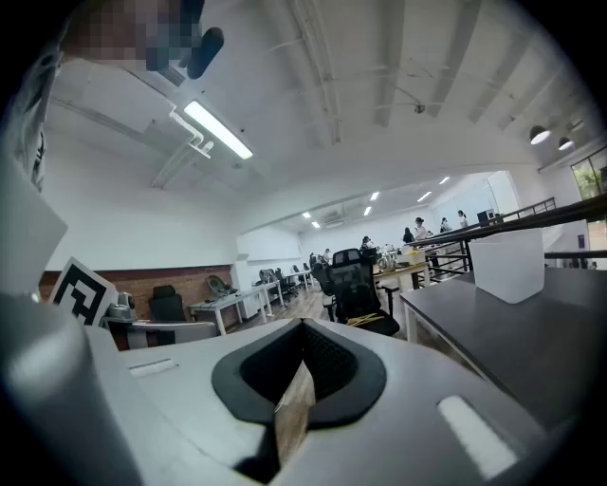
Would you say point <273, 310> lies more than 900 cm from where the camera is? Answer yes or no. no
Quick one: how much further out is point <189, 177> than point <350, 293>? 78 cm
Which is nearest the camera out of point <341, 165> and point <390, 322>? point <390, 322>
